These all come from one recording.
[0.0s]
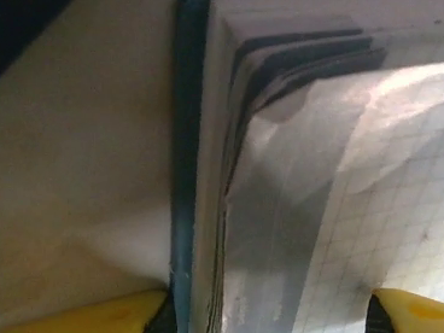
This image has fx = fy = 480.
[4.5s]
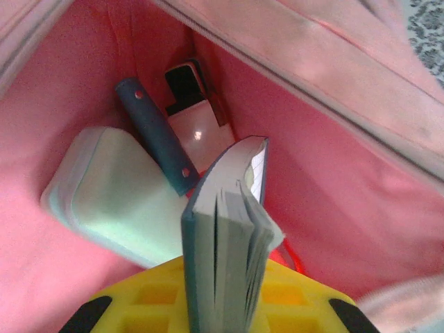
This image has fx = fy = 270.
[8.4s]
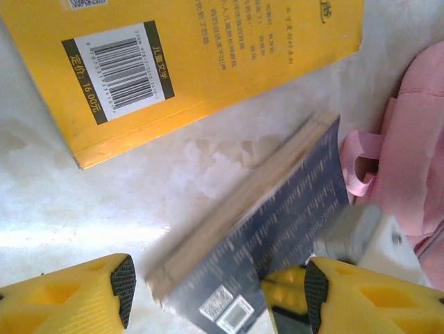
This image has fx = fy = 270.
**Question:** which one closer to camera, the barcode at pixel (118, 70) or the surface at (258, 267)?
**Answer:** barcode at pixel (118, 70)

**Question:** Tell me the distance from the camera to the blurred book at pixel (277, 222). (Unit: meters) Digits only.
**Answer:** 0.221

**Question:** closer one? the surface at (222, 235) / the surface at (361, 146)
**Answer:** surface at (222, 235)

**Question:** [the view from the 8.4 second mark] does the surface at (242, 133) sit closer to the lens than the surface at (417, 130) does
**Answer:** yes

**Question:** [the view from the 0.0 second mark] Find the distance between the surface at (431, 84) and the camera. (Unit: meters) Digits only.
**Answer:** 0.061

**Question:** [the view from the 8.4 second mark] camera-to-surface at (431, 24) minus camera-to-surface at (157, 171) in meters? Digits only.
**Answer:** 0.129

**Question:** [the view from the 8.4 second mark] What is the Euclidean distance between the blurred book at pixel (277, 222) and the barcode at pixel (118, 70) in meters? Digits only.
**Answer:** 0.163

